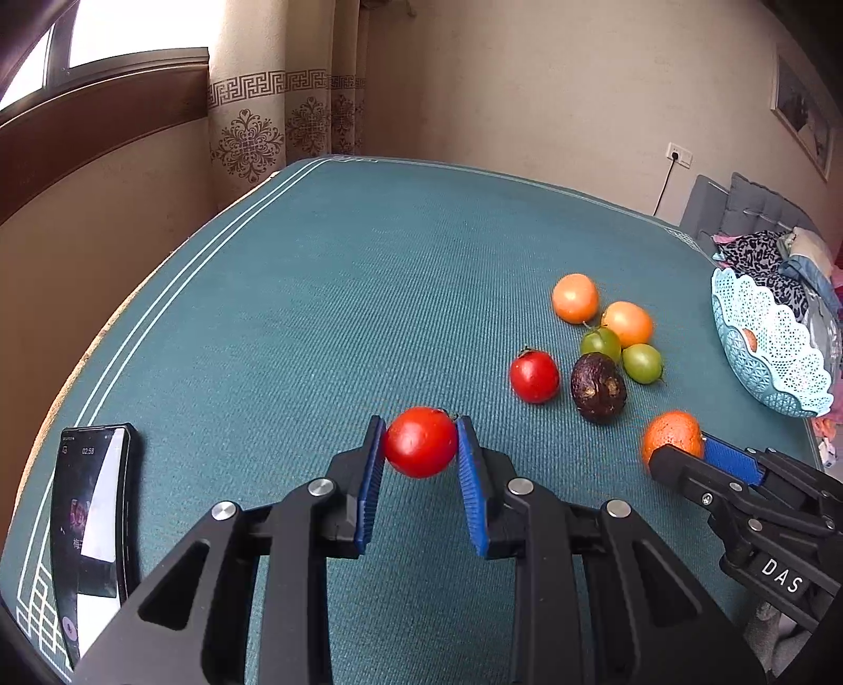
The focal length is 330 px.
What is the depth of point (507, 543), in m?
0.07
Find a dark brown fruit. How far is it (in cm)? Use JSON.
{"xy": [598, 389], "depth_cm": 15.9}
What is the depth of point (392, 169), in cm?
43.3
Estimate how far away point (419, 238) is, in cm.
28.9
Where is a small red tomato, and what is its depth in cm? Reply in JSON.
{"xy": [420, 446], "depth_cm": 11.0}
